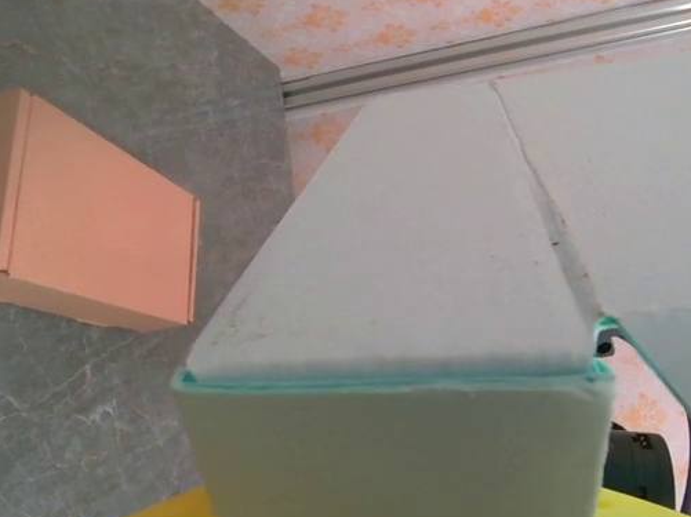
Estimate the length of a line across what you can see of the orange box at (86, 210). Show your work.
Physical size ≈ 11.9 cm
Edge pixels: (86, 127), (86, 320)
Apparent size = 320 − 127 = 193 px
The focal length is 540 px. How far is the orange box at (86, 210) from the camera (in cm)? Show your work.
Distance from the camera = focal length × physical size ÷ apparent size = 540 × 11.9 ÷ 193 = 33.3 cm
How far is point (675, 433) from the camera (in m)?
0.61
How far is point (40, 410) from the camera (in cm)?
31.8
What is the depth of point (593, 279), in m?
0.06
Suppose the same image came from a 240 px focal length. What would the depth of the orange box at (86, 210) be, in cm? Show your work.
Distance from the camera = focal length × physical size ÷ apparent size = 240 × 11.9 ÷ 193 = 14.8 cm
